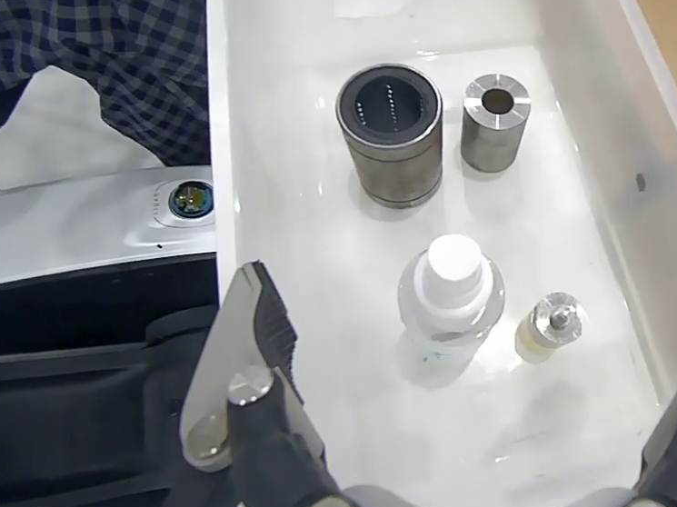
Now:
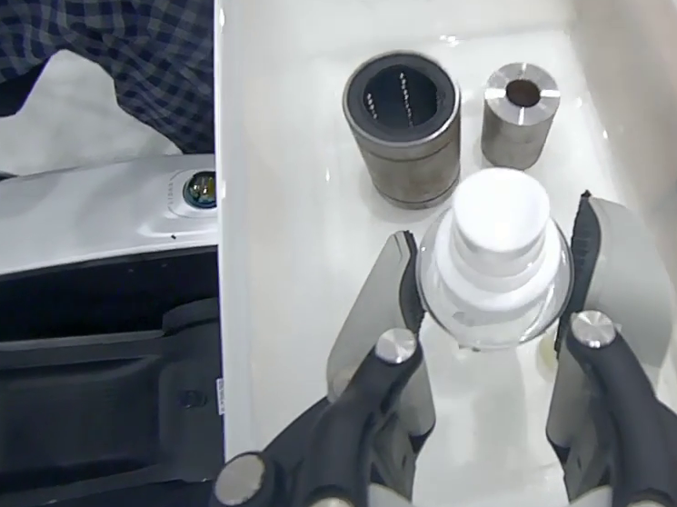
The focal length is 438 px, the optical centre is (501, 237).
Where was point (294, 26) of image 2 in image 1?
[286, 42]
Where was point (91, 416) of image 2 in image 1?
[76, 427]
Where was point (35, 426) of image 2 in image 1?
[20, 438]
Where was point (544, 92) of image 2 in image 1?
[517, 99]
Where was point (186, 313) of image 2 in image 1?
[171, 324]
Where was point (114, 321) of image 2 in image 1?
[96, 333]
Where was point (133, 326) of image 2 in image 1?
[115, 338]
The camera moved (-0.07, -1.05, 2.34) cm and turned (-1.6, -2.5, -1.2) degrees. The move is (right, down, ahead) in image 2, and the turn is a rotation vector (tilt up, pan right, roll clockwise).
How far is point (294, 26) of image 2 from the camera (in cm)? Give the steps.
In image 1: (286, 42)
Lens distortion: small
With the camera's turn undone = (286, 42) rotated by (1.6, 2.5, 1.2) degrees = (311, 27)
Shift in x = 311 − 294 = 17 px
Pixels from centre = 311 − 501 = -190 px
Depth = (focal length × move right − pixels from centre × move ahead) ÷ shift = (438 × (-0.07) − (-190) × 2.34) ÷ 17 = (-30.66 − (-444.6)) ÷ 17 = 413.94 ÷ 17 = 24.3 cm
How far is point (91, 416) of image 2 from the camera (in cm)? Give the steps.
In image 1: (76, 427)
Lens distortion: too large to triangulate
Estimated depth ≈ 46.1 cm
